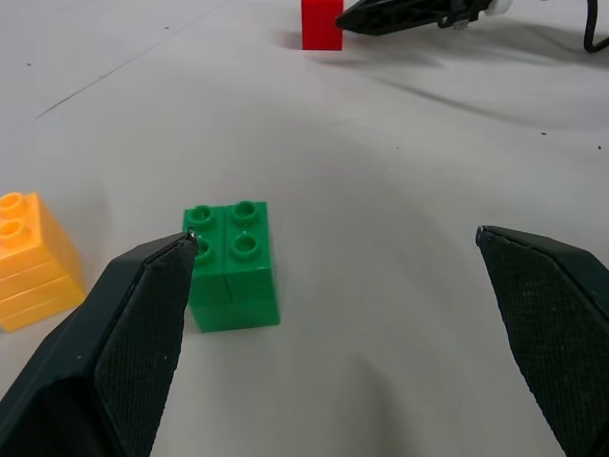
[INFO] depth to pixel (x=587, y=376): 6.5cm
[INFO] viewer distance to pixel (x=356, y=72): 29.3cm
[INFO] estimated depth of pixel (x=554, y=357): 7.3cm
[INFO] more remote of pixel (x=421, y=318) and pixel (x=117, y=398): pixel (x=421, y=318)
